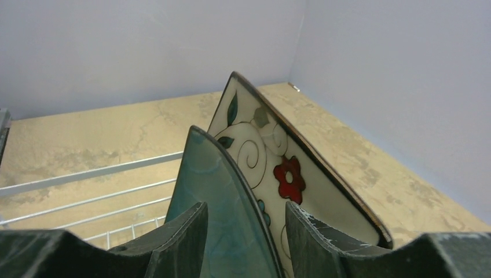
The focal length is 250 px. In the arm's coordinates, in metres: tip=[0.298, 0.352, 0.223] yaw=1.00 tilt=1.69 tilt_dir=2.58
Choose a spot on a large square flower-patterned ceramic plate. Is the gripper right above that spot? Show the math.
Large square flower-patterned ceramic plate: pixel (289, 174)
Spot straight below the gripper: (239, 244)
Offset right in the picture: about 0.034 m
Offset up in the picture: about 0.041 m
Picture right, in the arm's axes = (cos(yaw), sin(yaw)) = (cos(1.00), sin(1.00)) = (0.540, 0.841)
Picture up, in the arm's axes = (-sin(yaw), cos(yaw)) = (-0.841, 0.540)
Move = offset right * picture right + offset up * picture up = 0.034 * (0.540, 0.841) + 0.041 * (-0.841, 0.540) = (-0.016, 0.051) m
Target = tip + move = (0.298, 0.352) + (-0.016, 0.051) = (0.282, 0.403) m
Distance to move = sqrt((-0.016)^2 + 0.051^2) = 0.053 m
Lined up (within 0.02 m)? 0.053 >= 0.02, so no
